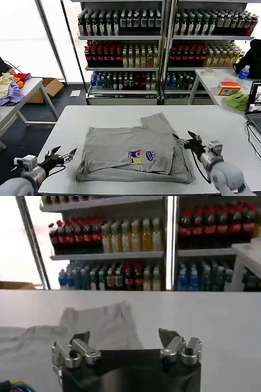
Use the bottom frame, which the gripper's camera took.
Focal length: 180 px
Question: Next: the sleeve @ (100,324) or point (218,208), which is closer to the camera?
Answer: the sleeve @ (100,324)

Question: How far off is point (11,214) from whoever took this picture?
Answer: 196.8 cm

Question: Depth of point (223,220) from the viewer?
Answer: 109.1 cm

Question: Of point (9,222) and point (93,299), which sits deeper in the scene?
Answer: point (9,222)

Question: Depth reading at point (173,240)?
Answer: 106.5 cm

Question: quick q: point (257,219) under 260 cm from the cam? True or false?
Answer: true

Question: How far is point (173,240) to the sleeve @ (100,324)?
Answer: 82.3 cm

